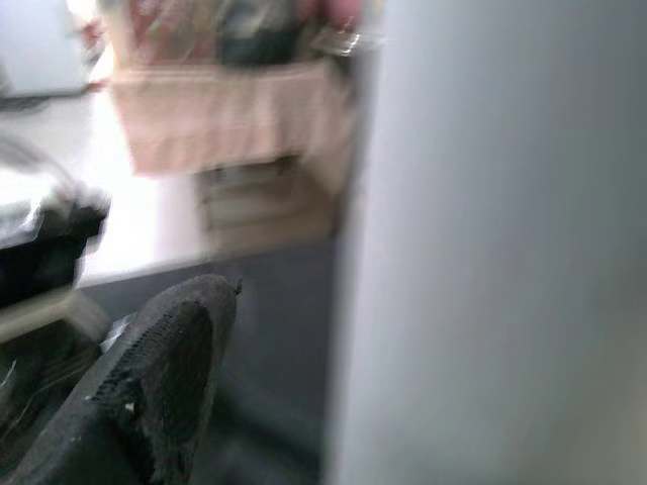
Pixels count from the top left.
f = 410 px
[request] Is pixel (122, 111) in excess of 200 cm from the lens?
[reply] No
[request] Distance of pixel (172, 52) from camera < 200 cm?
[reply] Yes
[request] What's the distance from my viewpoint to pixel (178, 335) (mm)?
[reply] 72 mm
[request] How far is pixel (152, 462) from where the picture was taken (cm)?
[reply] 6.2 cm
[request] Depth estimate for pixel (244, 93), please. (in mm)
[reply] 973 mm
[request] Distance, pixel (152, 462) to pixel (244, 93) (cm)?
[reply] 100.5 cm
